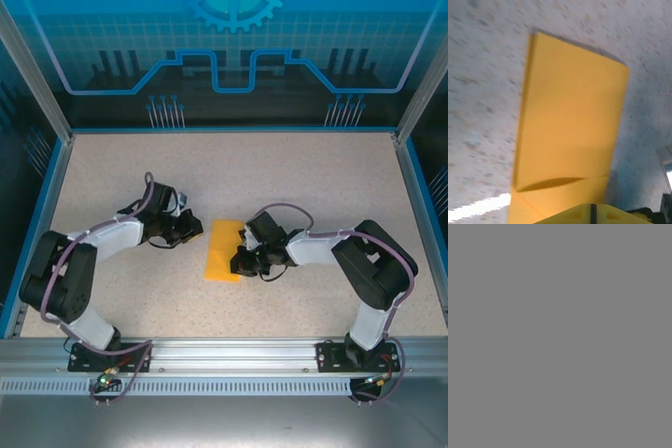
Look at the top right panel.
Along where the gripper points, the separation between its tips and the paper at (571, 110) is 8.5 centimetres.
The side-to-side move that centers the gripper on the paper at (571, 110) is 1.7 centimetres to the left.
